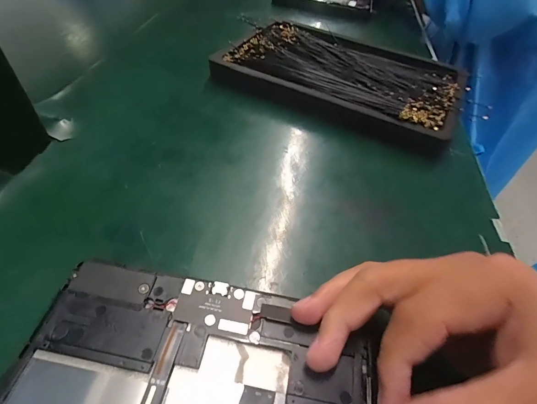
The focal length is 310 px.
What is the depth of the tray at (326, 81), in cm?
34.1
